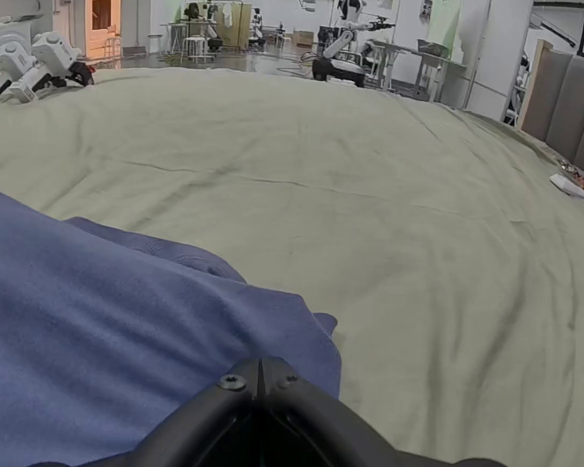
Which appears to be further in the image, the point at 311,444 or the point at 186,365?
the point at 186,365

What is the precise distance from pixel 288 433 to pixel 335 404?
0.016 m

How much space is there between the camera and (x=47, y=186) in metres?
0.228

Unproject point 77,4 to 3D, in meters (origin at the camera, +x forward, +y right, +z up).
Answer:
(4.385, -4.687, 5.160)

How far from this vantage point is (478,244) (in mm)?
255

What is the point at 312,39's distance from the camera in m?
5.674

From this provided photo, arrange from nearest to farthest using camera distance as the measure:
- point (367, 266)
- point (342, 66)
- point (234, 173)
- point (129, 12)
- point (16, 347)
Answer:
1. point (16, 347)
2. point (367, 266)
3. point (234, 173)
4. point (342, 66)
5. point (129, 12)

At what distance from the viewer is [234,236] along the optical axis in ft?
0.702

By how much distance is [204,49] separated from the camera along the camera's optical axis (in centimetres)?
456.1

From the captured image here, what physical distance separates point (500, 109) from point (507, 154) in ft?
7.518

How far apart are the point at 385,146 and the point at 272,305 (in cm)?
36.5

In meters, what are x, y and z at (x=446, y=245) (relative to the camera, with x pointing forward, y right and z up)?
(0.246, 0.134, -0.011)

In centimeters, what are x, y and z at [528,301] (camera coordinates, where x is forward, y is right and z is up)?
(19.9, 19.3, -5.6)

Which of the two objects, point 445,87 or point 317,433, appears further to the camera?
point 445,87

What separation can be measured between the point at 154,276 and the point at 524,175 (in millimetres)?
612

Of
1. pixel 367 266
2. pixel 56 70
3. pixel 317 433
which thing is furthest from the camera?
pixel 56 70

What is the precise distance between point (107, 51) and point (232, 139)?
729.2 cm

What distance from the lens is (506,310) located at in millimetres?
190

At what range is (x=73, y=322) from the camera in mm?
113

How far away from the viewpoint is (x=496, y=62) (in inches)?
86.06

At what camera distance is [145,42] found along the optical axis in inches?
204.20

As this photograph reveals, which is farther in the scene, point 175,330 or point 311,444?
point 175,330

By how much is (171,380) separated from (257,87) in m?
0.705
